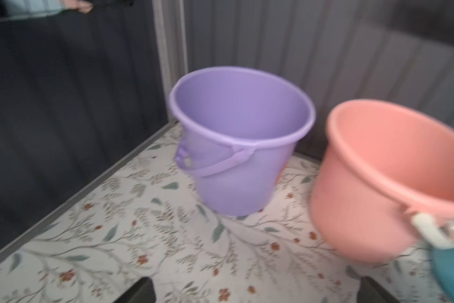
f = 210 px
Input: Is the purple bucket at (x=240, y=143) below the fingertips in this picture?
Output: Nope.
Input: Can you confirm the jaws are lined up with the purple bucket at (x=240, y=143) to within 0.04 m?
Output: yep
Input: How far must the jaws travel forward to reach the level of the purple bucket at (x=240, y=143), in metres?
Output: Roughly 0.159 m ahead of the tips.
